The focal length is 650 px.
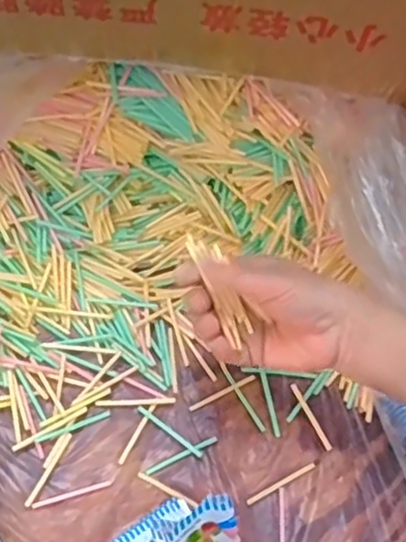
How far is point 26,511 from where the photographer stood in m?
0.467

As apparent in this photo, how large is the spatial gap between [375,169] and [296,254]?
10.7 centimetres

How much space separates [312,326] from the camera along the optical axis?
430mm

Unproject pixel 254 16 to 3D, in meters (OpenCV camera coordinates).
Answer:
(0.036, -0.176, 0.461)

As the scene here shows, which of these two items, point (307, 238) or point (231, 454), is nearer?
point (231, 454)

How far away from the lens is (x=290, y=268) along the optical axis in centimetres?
44.3

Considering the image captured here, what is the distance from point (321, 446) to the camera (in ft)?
1.689

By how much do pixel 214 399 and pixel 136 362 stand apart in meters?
0.073

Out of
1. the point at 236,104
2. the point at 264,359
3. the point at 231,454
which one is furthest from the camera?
the point at 236,104

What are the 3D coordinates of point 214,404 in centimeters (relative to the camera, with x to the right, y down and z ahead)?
(1.0, 11.0, 52.5)

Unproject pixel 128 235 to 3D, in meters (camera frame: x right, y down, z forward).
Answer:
(-0.067, -0.031, 0.580)

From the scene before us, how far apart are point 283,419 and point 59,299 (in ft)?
0.710

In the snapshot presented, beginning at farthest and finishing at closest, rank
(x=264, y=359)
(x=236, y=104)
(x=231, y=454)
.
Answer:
1. (x=236, y=104)
2. (x=231, y=454)
3. (x=264, y=359)

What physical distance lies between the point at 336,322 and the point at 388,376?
47 mm

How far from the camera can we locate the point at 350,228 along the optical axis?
49.0cm

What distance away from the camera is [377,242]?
469 mm

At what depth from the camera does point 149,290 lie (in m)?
0.574

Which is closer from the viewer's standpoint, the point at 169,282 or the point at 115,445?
the point at 115,445

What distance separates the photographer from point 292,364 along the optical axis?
44.6 centimetres

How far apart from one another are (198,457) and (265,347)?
0.114 metres

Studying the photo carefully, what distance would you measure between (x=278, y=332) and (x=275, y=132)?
199 mm

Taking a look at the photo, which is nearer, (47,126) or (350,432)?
(350,432)

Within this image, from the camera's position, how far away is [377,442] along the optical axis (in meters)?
0.515
